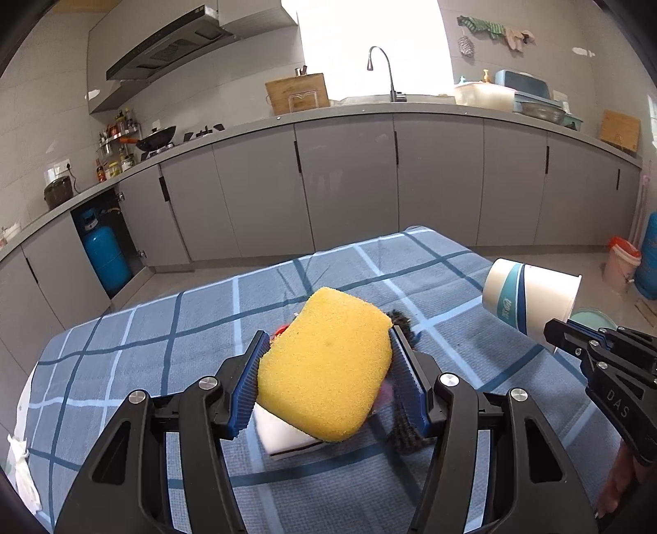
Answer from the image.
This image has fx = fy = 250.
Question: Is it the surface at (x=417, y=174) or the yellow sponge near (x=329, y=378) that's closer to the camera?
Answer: The yellow sponge near (x=329, y=378), it seems.

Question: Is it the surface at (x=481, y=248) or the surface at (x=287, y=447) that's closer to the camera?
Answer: The surface at (x=287, y=447), it seems.

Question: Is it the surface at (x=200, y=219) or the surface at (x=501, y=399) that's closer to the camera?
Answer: The surface at (x=501, y=399), it seems.

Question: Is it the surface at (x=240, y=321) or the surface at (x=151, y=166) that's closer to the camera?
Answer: The surface at (x=240, y=321), it seems.

